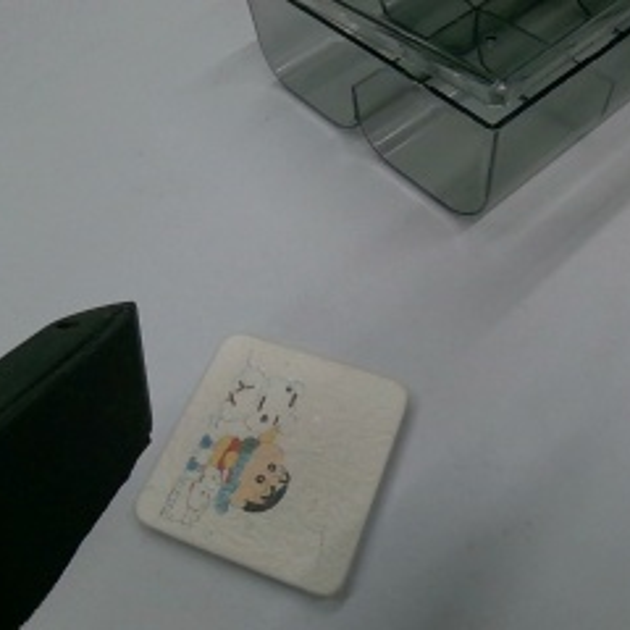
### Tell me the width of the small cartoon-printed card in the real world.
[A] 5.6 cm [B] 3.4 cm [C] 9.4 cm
[A]

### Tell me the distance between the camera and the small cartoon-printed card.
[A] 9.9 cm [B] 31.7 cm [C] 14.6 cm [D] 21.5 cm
[C]

